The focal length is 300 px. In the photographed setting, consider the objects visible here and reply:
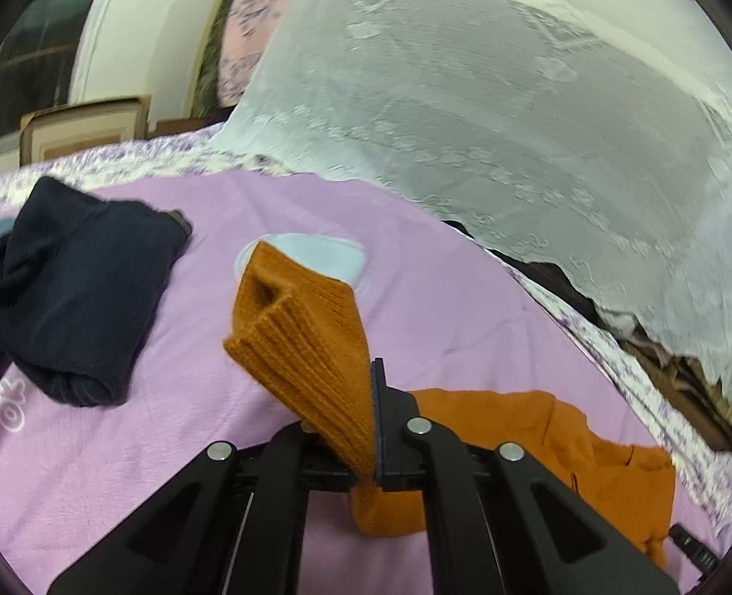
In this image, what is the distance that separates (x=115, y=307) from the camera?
16.4cm

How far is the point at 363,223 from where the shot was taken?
1.518 ft

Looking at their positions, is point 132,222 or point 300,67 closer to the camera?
point 132,222

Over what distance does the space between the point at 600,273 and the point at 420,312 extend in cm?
47.1

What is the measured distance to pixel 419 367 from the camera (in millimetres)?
260

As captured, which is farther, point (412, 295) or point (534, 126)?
point (534, 126)

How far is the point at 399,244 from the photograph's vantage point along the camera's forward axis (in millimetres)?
434

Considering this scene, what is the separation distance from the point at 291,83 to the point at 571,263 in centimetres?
81.1

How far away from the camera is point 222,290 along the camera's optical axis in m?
0.26

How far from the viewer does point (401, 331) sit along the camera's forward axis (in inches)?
11.52

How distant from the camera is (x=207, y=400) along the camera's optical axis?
0.17m

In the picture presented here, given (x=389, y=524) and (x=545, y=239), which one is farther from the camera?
(x=545, y=239)

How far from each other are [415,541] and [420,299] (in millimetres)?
260

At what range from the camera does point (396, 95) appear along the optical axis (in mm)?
555

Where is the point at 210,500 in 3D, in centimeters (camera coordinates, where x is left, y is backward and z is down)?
(3.5, -4.8, 4.6)

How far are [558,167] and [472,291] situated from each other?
35.5cm

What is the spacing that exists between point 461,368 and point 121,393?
0.974 ft

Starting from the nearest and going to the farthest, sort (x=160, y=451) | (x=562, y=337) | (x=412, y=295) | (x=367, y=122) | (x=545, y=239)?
(x=160, y=451) < (x=412, y=295) < (x=562, y=337) < (x=545, y=239) < (x=367, y=122)

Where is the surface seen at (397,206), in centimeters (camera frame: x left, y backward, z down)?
(-6.0, -54.6, -17.3)

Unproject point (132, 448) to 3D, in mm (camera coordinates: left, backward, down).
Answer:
(148, -125, 96)

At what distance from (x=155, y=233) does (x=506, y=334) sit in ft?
1.40

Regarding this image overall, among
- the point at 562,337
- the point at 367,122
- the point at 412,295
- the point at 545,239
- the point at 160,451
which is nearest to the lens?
the point at 160,451

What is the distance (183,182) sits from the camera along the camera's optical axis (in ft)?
1.38
